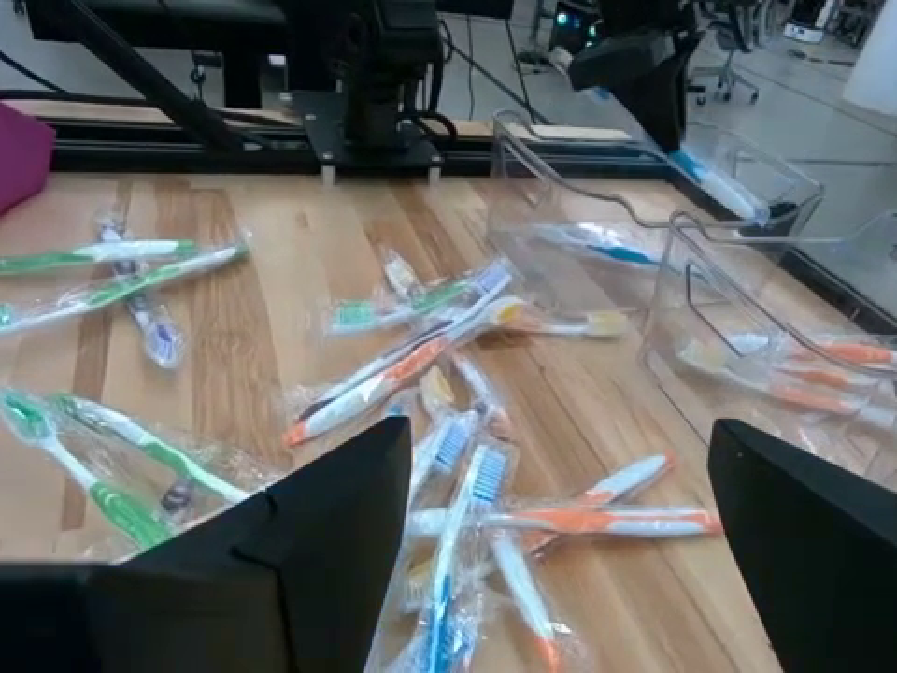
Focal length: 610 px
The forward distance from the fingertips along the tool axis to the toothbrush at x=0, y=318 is 21.1 cm.
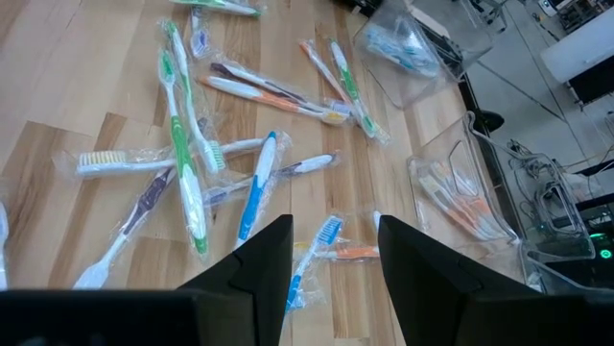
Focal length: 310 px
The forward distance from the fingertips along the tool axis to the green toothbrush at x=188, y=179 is 13.1 cm.
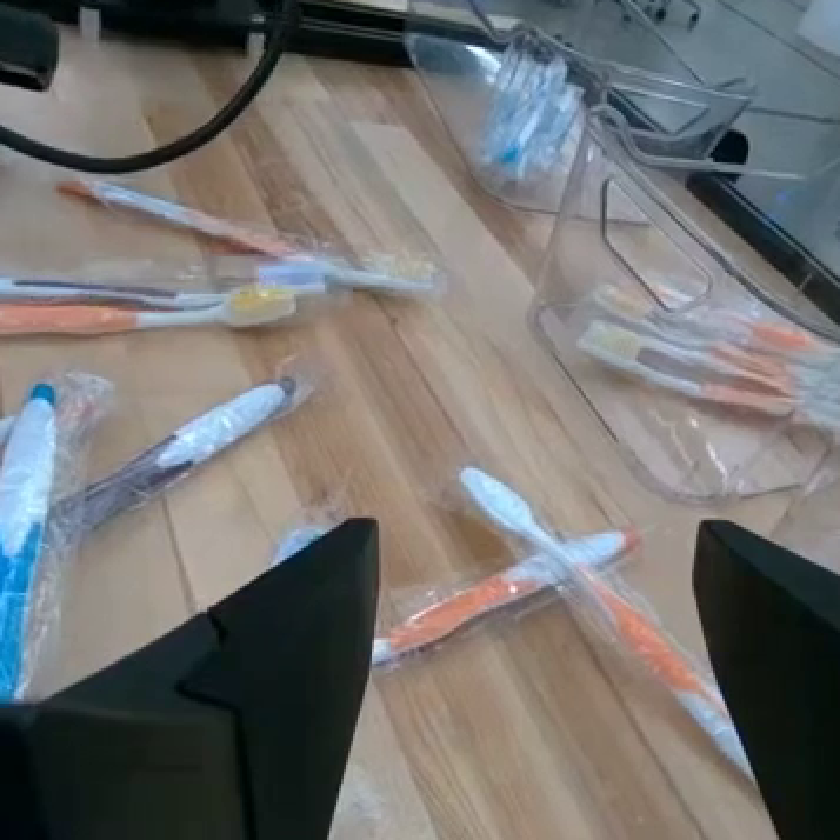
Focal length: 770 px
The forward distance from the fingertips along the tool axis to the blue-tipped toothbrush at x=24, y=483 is 10.3 cm.
